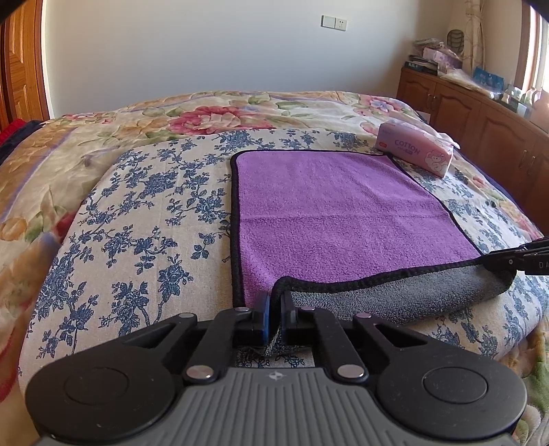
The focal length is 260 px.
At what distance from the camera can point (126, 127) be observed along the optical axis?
0.566 metres

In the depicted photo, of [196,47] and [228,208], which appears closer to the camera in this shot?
[228,208]

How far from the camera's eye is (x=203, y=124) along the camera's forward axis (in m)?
0.587

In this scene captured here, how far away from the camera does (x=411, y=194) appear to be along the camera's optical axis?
337 mm

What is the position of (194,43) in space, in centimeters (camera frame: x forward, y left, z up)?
(116.2, 50.7, 118.2)

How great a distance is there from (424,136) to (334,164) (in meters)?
0.205

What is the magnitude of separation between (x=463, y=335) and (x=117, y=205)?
40.6 cm

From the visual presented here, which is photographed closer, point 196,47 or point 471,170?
point 471,170

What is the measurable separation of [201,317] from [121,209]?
0.190 m

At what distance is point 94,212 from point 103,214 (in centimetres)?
1.8

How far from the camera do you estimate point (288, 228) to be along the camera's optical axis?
0.843ft

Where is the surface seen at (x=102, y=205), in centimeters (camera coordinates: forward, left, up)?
(27.8, 23.0, 4.2)

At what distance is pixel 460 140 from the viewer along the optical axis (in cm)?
113.1

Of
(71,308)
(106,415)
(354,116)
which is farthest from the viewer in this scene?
(354,116)

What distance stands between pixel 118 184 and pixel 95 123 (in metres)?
0.509

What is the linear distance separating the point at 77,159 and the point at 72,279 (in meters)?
0.408

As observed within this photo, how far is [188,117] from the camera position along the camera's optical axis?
623 mm

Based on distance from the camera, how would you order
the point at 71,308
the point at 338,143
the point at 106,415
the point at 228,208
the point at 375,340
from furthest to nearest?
1. the point at 338,143
2. the point at 228,208
3. the point at 71,308
4. the point at 375,340
5. the point at 106,415

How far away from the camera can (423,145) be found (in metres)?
0.410

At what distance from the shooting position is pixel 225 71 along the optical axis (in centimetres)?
134.1

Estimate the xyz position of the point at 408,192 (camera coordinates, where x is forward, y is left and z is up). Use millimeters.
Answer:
(339, -194, 66)

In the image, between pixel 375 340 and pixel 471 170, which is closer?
pixel 375 340

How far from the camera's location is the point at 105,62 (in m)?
1.055
